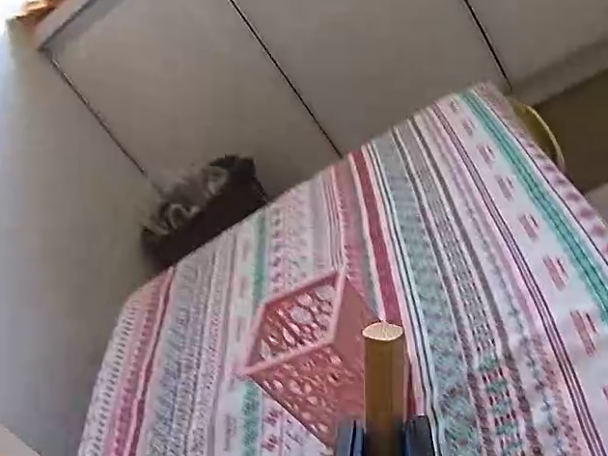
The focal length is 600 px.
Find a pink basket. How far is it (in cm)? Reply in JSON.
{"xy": [302, 364], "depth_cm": 35.6}
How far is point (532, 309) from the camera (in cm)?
41.5
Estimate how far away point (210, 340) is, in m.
0.625
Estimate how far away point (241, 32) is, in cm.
107.8
